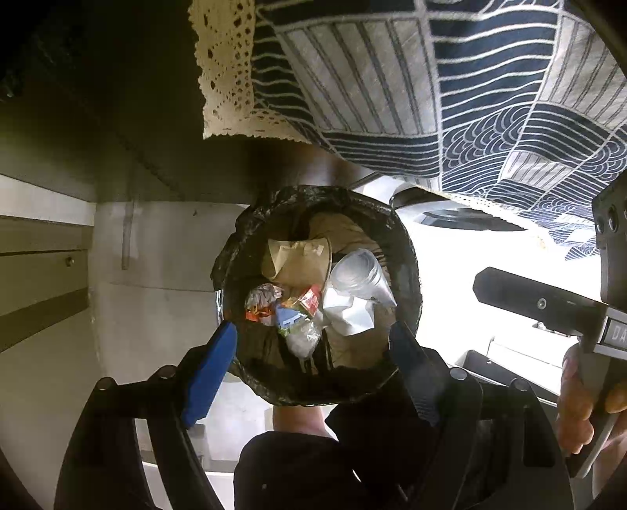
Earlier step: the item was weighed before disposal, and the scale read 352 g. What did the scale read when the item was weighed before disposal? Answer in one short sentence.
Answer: The scale read 352 g.
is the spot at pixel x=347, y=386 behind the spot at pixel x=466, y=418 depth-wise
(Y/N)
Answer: Y
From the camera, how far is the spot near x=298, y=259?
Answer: It's 29.3 centimetres away.
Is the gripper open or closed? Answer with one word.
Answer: Open
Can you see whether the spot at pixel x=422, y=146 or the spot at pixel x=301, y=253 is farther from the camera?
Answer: That would be the spot at pixel x=301, y=253.
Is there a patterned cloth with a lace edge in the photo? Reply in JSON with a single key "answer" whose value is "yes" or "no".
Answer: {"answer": "yes"}
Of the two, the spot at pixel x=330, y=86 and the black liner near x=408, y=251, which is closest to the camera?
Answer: Should be the spot at pixel x=330, y=86.
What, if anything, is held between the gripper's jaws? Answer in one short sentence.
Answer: The gripper isn't holding anything between its jaws.
